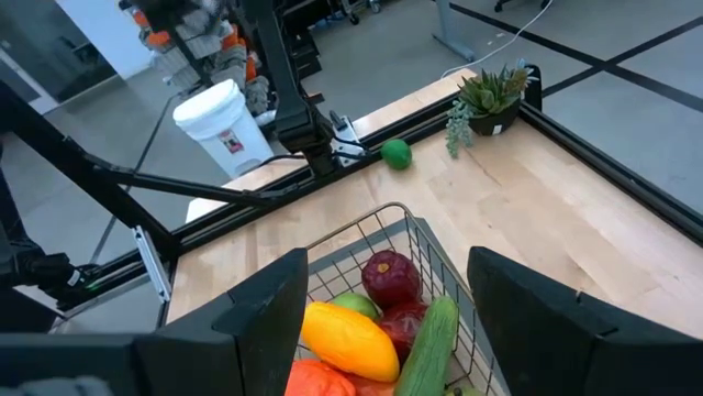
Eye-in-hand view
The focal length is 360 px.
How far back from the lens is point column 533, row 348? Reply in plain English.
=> Somewhere near 2.9 in.
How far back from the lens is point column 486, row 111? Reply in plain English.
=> Somewhere near 22.9 in.
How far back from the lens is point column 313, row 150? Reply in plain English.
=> Somewhere near 26.5 in.
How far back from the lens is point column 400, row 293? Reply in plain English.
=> Somewhere near 16.1 in.
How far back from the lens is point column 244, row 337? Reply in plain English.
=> Somewhere near 2.4 in.
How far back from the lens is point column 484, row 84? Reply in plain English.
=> Somewhere near 22.4 in.
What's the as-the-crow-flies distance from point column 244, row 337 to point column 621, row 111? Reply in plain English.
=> Around 82.7 in.
